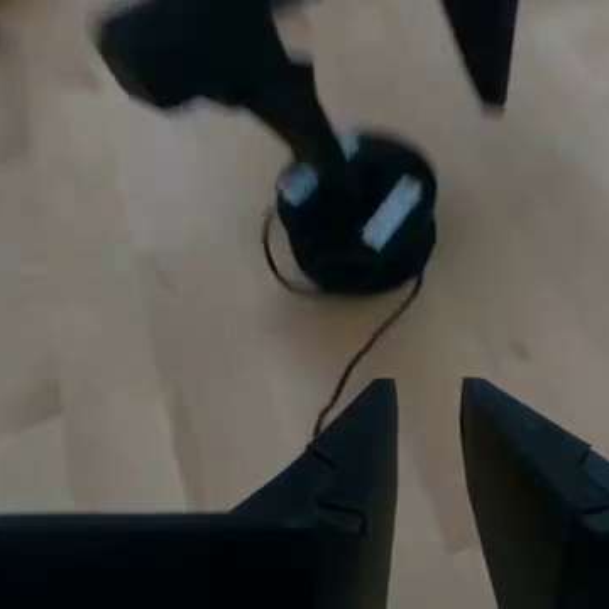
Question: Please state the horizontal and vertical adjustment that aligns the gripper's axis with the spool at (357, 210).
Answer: left by 0.019 m / up by 0.012 m

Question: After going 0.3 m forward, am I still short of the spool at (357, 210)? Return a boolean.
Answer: false

